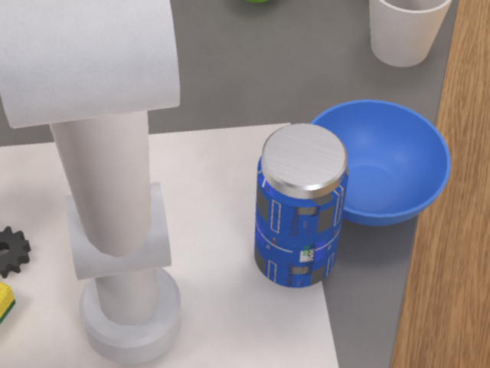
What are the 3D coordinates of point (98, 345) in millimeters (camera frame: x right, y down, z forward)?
(-115, 126, 760)

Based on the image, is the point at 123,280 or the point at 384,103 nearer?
the point at 123,280

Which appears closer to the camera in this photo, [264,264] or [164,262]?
[164,262]

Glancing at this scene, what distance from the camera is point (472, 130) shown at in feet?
6.879

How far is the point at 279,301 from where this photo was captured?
81.0 cm

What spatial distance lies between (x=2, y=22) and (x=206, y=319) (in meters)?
0.480

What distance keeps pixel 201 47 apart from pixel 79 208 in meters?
0.450

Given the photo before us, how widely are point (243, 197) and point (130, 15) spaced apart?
0.524 m

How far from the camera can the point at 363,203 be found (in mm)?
870

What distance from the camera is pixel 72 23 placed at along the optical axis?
35.7 centimetres

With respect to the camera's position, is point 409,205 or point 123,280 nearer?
point 123,280

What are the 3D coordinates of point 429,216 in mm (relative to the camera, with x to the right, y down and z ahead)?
(371, 66, 1955)

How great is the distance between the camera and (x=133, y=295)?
72.2 cm

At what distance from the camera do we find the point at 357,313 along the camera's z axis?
0.806m

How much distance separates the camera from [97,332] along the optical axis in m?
0.752

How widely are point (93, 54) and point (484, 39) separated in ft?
6.652

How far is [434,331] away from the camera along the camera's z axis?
1.795 meters
